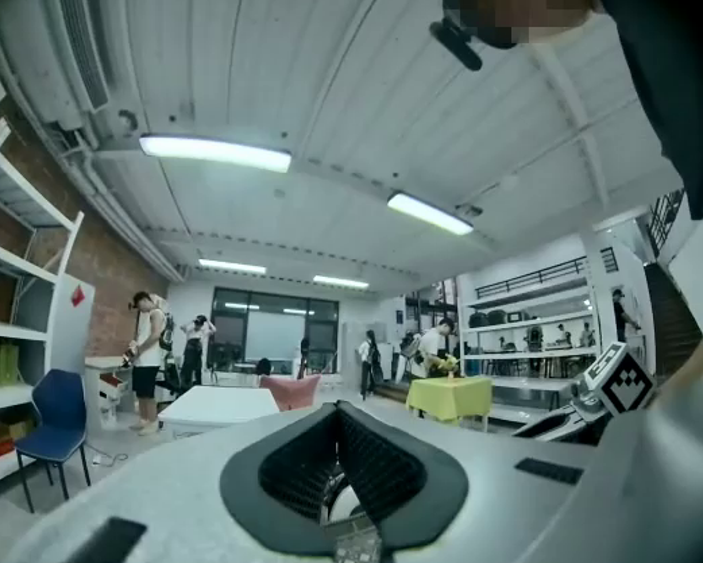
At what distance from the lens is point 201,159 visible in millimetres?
1608

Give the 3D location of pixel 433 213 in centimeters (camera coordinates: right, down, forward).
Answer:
(86.9, -71.7, 207.4)

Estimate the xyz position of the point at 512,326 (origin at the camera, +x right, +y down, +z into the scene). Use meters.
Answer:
(2.182, 0.547, 2.367)

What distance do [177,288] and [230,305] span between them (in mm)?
1377

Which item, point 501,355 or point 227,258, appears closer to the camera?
point 501,355

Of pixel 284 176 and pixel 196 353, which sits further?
pixel 196 353

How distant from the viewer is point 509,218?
253.0 centimetres

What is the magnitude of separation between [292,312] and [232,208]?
10.727 ft

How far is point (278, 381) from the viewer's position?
1712 mm

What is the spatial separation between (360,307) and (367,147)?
4.62 metres

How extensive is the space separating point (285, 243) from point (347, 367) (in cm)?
341.8

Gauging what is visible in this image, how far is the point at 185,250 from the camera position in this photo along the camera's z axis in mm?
3250

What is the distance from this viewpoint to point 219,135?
141.9cm

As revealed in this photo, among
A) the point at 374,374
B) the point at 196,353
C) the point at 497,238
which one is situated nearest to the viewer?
the point at 196,353

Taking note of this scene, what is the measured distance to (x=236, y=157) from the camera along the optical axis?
129.0 cm

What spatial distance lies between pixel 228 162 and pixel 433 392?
320.8 cm

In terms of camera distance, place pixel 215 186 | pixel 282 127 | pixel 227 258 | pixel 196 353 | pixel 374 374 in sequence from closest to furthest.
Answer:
1. pixel 282 127
2. pixel 215 186
3. pixel 196 353
4. pixel 227 258
5. pixel 374 374

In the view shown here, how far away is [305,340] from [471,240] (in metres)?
2.95

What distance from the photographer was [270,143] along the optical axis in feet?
5.30

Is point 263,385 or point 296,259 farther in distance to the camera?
point 296,259

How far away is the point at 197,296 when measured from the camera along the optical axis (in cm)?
404.5

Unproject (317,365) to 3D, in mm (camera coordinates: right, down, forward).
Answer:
(-879, 2237, 5081)

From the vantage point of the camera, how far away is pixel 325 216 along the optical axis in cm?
273.3
